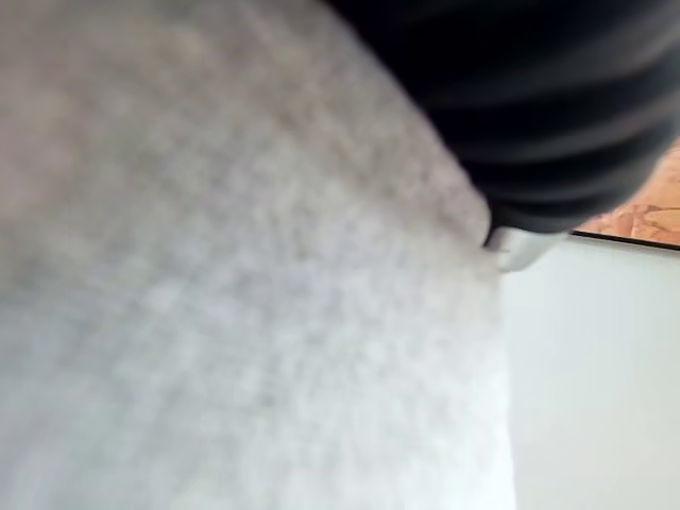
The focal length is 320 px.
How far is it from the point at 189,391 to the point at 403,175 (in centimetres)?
7.1

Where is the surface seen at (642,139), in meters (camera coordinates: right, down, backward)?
(0.069, -0.030, -0.075)

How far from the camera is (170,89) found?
0.180ft

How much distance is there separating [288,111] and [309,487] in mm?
79

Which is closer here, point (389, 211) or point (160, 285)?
point (160, 285)

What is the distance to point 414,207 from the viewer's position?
90 mm

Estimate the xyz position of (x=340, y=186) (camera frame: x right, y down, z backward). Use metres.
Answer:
(-0.002, -0.020, -0.081)

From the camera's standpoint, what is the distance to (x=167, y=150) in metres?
0.06

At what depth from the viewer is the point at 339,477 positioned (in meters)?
0.07

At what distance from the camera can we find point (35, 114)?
48mm

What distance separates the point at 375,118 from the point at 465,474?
3.82 inches

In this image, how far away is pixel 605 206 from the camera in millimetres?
87

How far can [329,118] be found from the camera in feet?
0.26

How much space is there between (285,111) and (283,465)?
7.3cm

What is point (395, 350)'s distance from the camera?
0.271 ft

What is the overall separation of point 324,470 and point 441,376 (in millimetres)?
38

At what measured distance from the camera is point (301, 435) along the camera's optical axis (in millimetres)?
68

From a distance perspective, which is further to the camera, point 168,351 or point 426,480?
point 426,480

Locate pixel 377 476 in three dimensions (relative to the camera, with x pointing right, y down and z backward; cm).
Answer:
(0.7, 4.7, -7.1)

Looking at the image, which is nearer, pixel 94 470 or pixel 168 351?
pixel 168 351

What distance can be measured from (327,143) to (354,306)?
0.04 m
